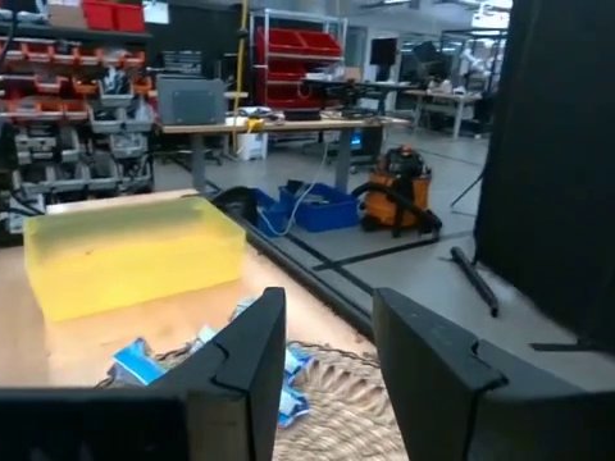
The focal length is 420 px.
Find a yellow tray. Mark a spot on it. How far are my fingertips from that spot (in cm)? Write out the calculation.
Where the fingertips would meet: at (330, 304), depth ≈ 10.9 cm
Yellow tray: at (115, 266), depth ≈ 46.5 cm
Ahead = object depth − fingertip depth = 46.5 − 10.9 = 35.6 cm
Right of the fingertips ≈ -20.7 cm
Down from the fingertips ≈ 1.8 cm
Total distance = √(ahead² + right² + down²) = √(35.6² + (-20.7)² + 1.8²) = 41.2 cm
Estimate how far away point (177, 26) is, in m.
4.248
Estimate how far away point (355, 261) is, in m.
2.664
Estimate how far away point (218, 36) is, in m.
4.447
